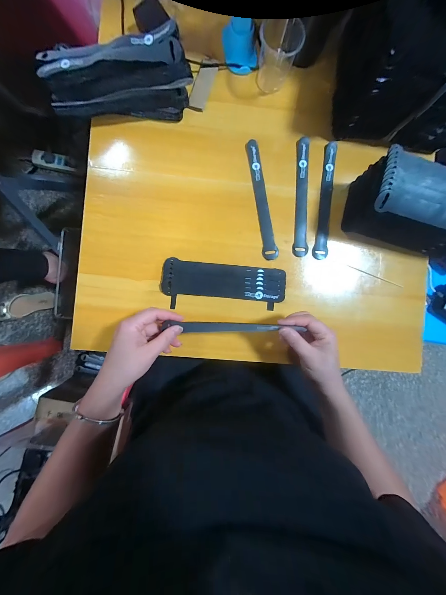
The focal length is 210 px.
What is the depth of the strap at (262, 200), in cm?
35.4
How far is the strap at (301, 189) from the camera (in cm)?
35.8
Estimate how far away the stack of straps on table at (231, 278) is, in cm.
35.1
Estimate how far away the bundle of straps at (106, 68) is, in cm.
32.6
